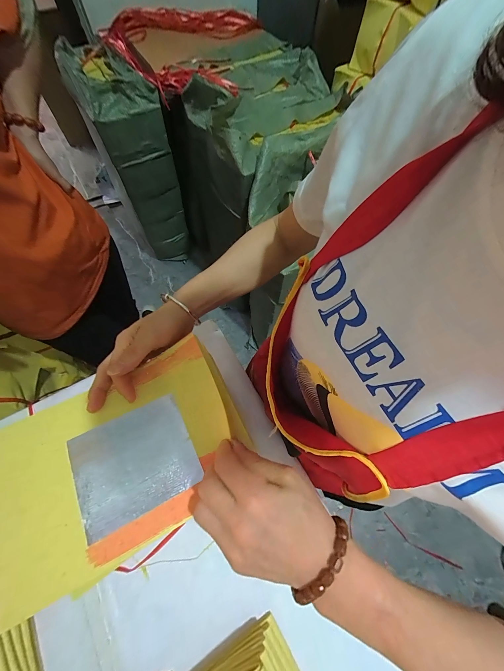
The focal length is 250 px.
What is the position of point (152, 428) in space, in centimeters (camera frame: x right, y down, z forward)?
(-10.0, 9.4, 25.7)

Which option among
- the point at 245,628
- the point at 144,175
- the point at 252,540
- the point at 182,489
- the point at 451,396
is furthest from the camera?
the point at 144,175

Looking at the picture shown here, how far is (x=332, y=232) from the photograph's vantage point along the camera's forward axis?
0.640 feet

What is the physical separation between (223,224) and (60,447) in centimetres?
137.2

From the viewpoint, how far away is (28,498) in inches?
9.02

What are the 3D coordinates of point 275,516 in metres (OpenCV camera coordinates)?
(0.016, 0.121, 0.170)

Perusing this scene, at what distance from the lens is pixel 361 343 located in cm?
16.8

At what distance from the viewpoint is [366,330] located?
0.165 m

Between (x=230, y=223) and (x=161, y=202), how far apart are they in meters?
0.366

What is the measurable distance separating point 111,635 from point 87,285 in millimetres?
645

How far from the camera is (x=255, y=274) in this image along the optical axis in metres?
0.347

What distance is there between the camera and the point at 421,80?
151 mm

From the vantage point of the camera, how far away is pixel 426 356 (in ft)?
0.493

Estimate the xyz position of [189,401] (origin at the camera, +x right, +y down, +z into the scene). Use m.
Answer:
(-0.064, 0.068, 0.262)

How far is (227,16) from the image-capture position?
1.173 metres

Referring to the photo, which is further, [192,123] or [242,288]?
[192,123]

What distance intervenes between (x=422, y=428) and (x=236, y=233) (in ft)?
5.139

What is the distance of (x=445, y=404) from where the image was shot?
0.145m

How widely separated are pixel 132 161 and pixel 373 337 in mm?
1274

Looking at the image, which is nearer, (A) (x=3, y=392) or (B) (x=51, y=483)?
(B) (x=51, y=483)

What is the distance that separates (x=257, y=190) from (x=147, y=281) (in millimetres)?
1120

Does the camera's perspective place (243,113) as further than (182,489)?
Yes

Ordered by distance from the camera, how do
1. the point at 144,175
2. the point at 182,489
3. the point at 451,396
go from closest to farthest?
the point at 451,396 → the point at 182,489 → the point at 144,175
